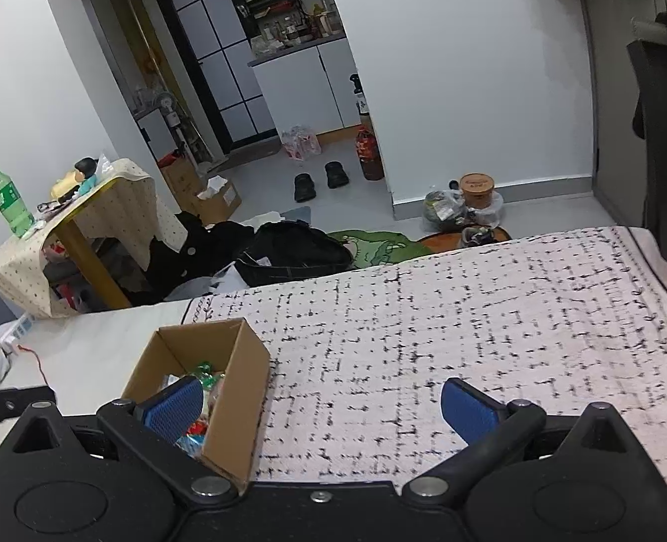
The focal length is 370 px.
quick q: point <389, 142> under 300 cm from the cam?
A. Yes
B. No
A.
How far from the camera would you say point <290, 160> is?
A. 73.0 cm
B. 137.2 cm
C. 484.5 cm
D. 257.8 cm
D.
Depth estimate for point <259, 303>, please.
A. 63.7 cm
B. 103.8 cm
A.
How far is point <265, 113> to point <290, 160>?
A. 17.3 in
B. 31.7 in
B.
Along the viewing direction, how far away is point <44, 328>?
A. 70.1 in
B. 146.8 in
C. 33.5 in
C.
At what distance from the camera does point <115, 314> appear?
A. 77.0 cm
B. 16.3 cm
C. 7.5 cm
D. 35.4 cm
A.
